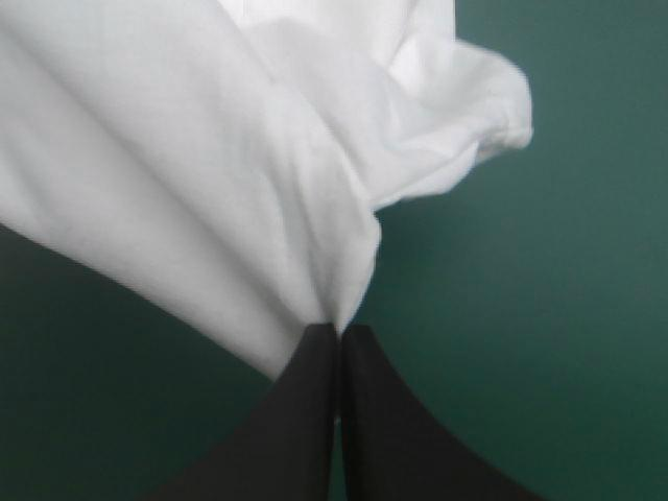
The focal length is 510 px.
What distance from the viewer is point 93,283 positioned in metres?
0.200

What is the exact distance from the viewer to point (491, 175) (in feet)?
0.622

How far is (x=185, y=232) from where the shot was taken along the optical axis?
15.2 cm

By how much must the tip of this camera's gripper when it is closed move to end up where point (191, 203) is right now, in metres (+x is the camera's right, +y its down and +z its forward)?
(-0.042, -0.039, 0.027)

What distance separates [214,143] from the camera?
149 millimetres

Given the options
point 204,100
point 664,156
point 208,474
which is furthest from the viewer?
point 664,156

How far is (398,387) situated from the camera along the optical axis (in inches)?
3.53

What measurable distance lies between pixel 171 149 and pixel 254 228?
0.111 ft

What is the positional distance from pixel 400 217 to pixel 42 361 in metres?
0.151

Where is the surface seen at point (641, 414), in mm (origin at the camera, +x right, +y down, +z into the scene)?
(121, 74, 205)

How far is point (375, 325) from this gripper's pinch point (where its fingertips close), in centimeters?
8.0

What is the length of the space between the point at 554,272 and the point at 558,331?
0.023m

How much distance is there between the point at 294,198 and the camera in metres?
0.142

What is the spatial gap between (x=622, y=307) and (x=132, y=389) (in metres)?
0.193

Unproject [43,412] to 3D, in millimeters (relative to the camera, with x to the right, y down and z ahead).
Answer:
(-116, 75, 209)

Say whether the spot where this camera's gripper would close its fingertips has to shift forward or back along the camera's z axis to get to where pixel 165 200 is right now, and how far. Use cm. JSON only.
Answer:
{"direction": "forward", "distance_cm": 3.1}

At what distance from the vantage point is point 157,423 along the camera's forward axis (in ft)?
0.690

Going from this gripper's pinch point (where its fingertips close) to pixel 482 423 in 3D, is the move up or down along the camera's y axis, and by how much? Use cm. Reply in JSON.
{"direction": "down", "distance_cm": 4.6}

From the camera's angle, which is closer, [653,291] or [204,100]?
[204,100]

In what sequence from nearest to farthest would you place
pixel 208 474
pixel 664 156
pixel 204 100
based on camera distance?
pixel 208 474, pixel 204 100, pixel 664 156

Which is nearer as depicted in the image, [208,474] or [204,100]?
[208,474]

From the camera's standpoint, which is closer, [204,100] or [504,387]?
[204,100]

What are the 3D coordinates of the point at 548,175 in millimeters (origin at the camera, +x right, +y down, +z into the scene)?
(79, -18, 189)

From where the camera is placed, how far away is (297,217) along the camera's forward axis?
0.466ft

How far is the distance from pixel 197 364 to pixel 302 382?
0.127 meters

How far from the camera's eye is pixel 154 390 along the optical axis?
0.208 m

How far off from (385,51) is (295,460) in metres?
0.131
